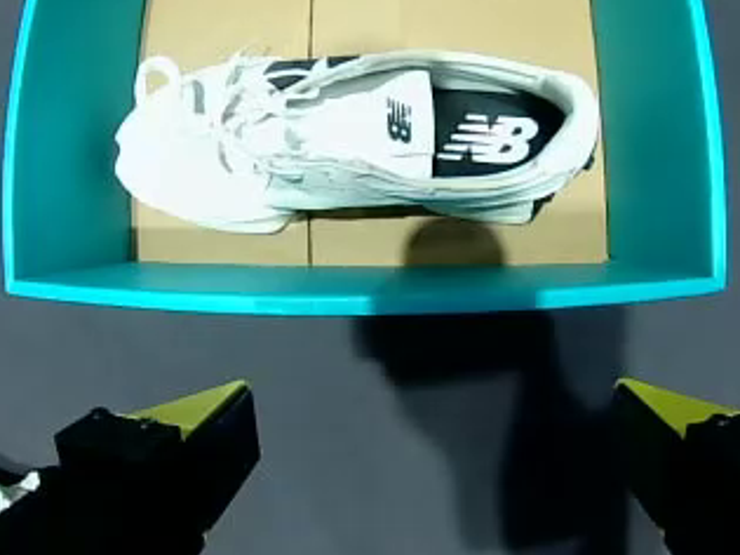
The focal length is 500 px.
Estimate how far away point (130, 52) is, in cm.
31.9
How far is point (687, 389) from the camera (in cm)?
35.2
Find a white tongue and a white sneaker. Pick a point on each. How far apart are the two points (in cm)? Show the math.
White tongue: at (372, 118), depth ~ 24.0 cm
White sneaker: at (247, 142), depth ~ 23.8 cm
Gap across the image ~ 6.5 cm
Depth gap = 24.0 - 23.8 = 0.2 cm
Distance = sqrt(gap across the image**2 + depth gap**2) = sqrt(6.5**2 + 0.2**2) = 6.5 cm
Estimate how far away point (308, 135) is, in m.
0.239
